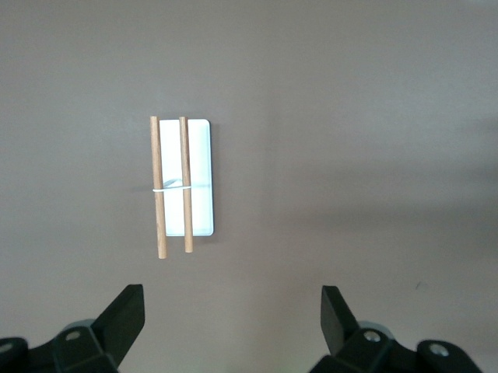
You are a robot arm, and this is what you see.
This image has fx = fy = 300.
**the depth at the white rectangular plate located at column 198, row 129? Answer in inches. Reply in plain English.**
Roughly 23.7 in.

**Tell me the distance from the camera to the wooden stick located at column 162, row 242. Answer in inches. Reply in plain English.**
Roughly 20.5 in.

